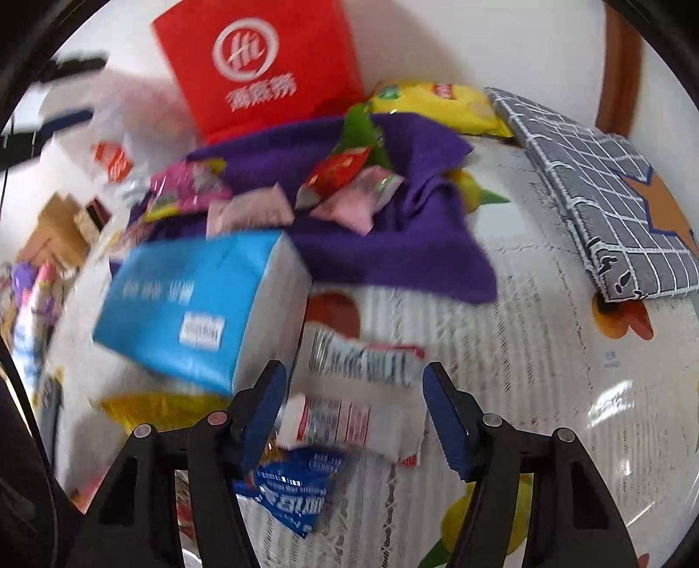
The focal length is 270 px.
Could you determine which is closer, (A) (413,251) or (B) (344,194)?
(A) (413,251)

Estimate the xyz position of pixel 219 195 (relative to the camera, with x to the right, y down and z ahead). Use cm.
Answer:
(-13.7, -10.2, 23.2)

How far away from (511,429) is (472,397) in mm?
19

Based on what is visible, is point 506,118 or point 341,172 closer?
point 341,172

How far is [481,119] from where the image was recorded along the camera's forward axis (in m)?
0.25

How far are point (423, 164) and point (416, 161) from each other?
0.01 m

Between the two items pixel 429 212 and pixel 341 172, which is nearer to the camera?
pixel 429 212

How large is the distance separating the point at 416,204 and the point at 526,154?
0.20m

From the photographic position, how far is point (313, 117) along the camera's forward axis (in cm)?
26.6

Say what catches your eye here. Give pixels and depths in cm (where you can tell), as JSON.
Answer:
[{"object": "cloth", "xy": [393, 226]}, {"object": "blue packet", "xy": [293, 490], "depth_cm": 10.2}]

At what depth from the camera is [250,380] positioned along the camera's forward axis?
108mm

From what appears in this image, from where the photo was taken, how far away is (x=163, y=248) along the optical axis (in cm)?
14.4

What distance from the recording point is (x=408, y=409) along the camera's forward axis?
0.13 m

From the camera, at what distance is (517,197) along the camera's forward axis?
19.8cm

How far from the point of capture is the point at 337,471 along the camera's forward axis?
0.387ft

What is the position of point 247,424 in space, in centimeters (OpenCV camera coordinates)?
(-3.2, 3.7, 6.9)

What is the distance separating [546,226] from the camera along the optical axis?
0.580 ft

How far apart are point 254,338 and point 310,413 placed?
0.04 meters
